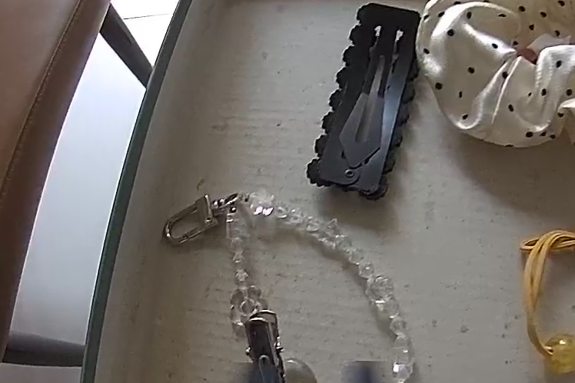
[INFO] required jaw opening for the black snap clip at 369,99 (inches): 1.1
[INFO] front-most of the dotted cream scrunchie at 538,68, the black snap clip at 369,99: dotted cream scrunchie
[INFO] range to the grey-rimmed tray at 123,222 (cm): 13.8
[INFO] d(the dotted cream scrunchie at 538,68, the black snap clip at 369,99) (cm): 6.2
